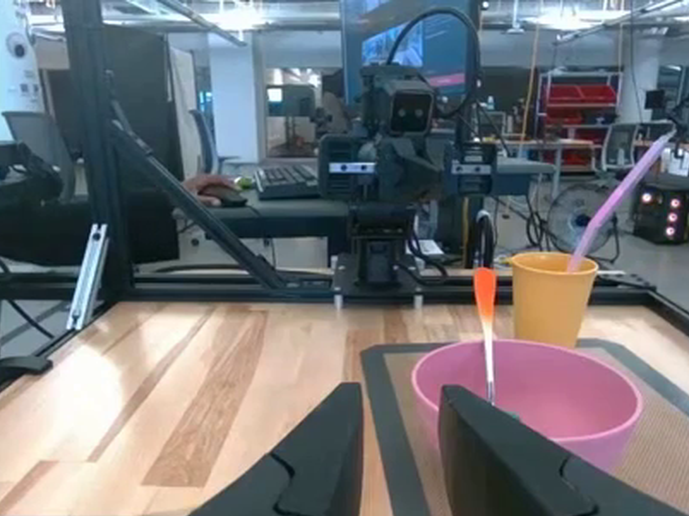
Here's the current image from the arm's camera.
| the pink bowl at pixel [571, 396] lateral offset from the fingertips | 0.157m right. |
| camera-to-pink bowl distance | 0.420m. |
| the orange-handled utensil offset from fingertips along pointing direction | 0.361m. |
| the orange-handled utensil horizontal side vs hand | Right. |
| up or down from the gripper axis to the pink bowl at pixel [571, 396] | Down. |
